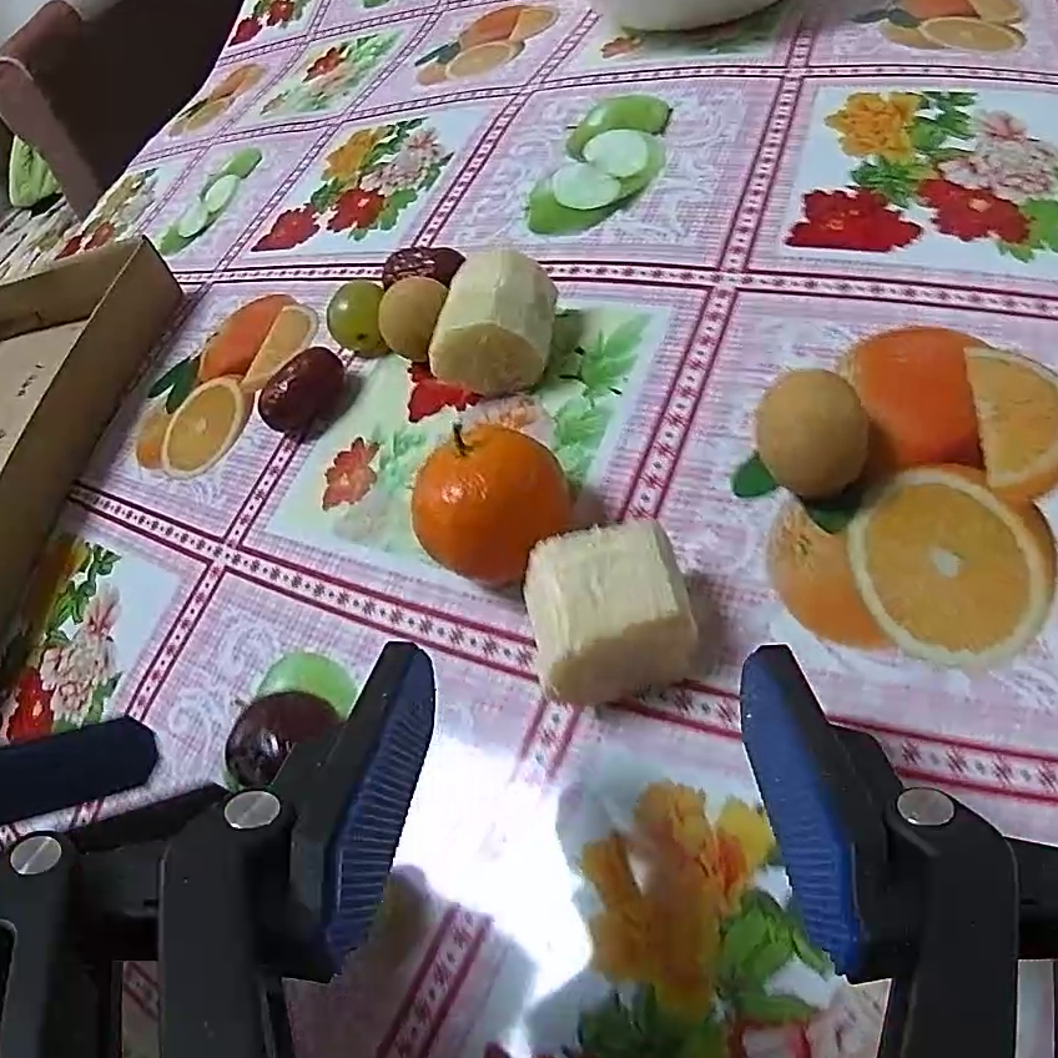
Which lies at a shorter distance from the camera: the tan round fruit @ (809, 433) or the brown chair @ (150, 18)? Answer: The tan round fruit
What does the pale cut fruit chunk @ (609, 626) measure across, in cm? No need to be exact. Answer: ~3 cm
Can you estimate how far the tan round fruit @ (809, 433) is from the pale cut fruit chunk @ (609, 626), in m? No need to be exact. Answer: ~0.06 m
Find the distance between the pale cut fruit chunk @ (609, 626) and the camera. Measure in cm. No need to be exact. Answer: ~14 cm
